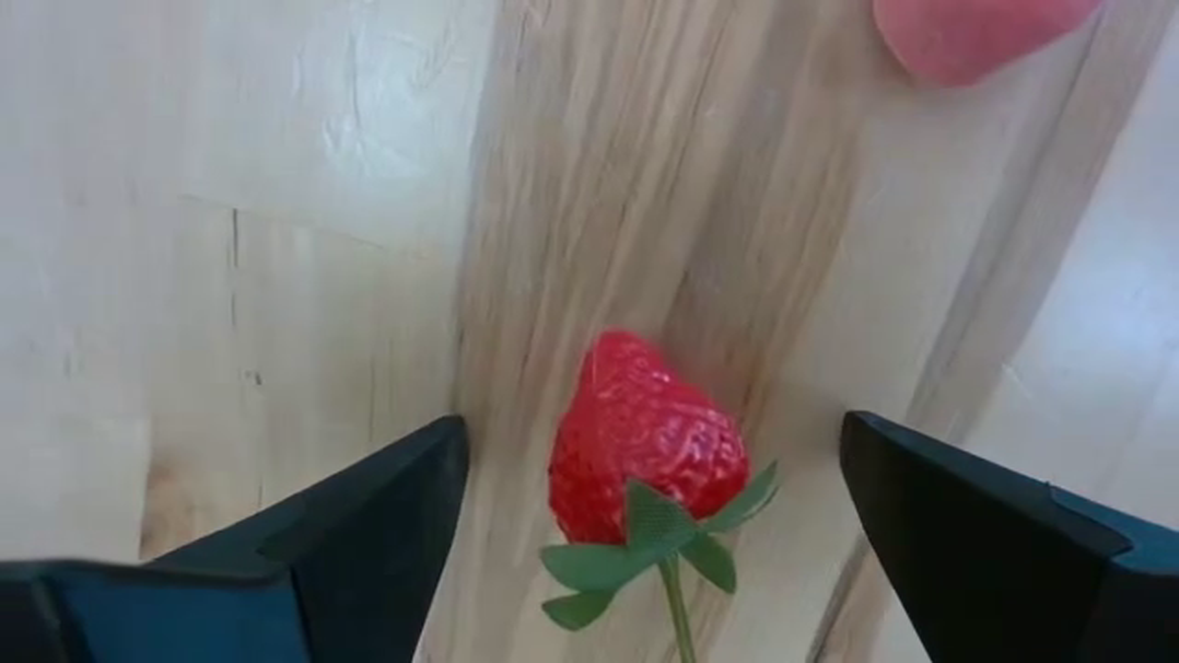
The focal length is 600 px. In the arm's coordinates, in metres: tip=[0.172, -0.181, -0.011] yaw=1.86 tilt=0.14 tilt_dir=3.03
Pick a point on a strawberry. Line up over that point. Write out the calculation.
Strawberry: pixel (645, 452)
Where the gripper would land: (650, 441)
Gap right in the image ≈ -0.004 m
Gap up in the image ≈ 0.008 m
Image right, in the arm's axes = (cos(yaw), sin(yaw)) = (cos(1.86), sin(1.86)) = (-0.285, 0.958)
Image up, in the arm's axes = (-sin(yaw), cos(yaw)) = (-0.958, -0.285)
Move = gap right × image right + gap up × image up = -0.004 × (-0.285, 0.958) + 0.008 × (-0.958, -0.285) = (-0.007, -0.006) m
Goal = tip + move = (0.172, -0.181) + (-0.007, -0.006) = (0.165, -0.187) m
Length of the move = √((-0.007)² + (-0.006)²) = 0.009 m
Lined up to begin with (within 0.02 m)? 0.009 < 0.02, so yes
